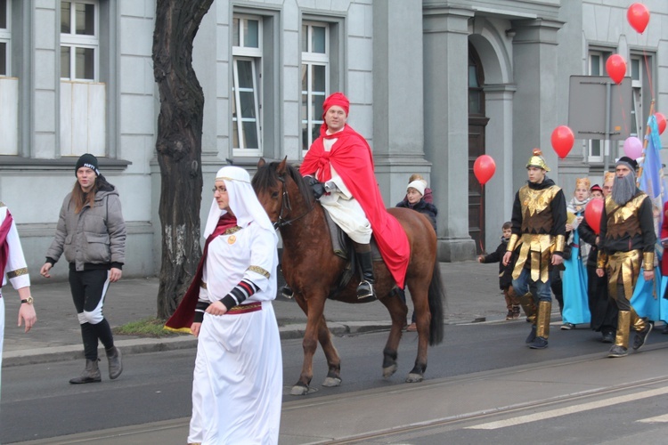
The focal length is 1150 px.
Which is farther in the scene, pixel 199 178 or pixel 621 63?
pixel 621 63

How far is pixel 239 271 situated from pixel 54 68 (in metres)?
12.0

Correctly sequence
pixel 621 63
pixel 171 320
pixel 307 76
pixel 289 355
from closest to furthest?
pixel 171 320
pixel 289 355
pixel 621 63
pixel 307 76

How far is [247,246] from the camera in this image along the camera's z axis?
660cm

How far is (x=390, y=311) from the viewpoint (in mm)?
10688

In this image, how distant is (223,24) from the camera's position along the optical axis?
64.9 feet

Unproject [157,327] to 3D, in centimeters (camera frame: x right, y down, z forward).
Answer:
(-198, 117, 1290)

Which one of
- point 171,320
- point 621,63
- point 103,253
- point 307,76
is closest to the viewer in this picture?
point 171,320

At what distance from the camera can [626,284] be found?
37.9 ft

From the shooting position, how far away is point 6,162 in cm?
1698

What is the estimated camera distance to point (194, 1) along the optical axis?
1312 cm

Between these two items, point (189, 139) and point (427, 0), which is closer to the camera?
point (189, 139)

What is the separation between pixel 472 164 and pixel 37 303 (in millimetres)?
12167

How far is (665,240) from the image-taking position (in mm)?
12680

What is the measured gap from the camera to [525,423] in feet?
26.0

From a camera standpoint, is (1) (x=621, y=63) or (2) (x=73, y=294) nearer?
(2) (x=73, y=294)

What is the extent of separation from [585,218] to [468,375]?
12.0ft

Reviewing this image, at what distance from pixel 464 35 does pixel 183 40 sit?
36.5 feet

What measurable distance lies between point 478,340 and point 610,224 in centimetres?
211

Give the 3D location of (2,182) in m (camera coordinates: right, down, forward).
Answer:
(-4.90, -0.60, 17.03)

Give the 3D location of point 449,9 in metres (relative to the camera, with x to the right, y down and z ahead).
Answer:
(2.28, -4.22, 22.80)

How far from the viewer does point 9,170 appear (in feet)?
56.1

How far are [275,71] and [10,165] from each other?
5.56m
